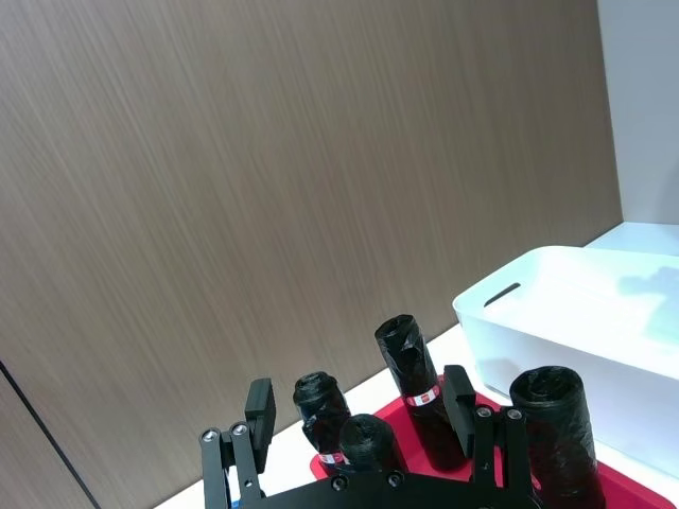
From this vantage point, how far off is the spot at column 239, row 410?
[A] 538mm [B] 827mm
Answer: [A]
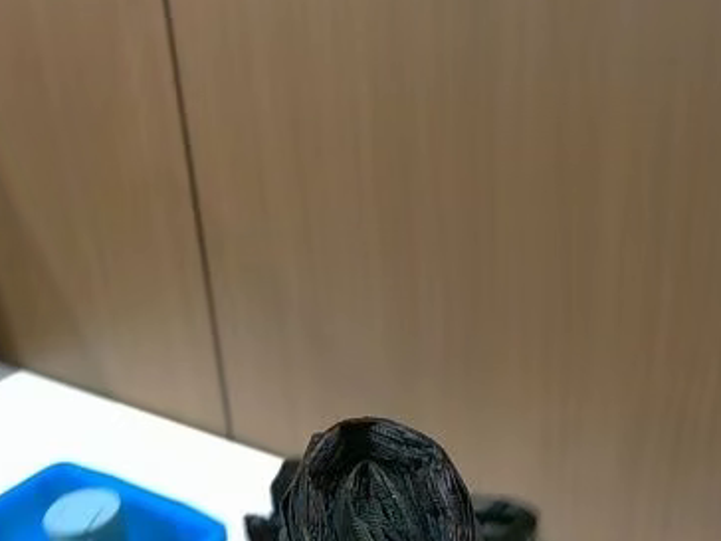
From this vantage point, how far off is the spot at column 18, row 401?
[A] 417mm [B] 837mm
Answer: [B]
